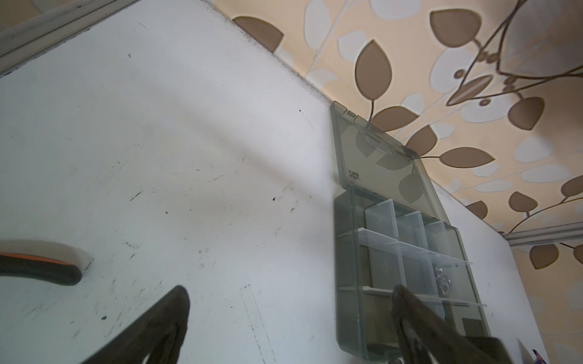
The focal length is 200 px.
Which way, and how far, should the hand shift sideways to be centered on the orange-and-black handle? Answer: Best guess: 17.2 cm to the left.
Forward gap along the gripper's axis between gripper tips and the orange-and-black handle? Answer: Roughly 4.2 cm ahead of the tips.
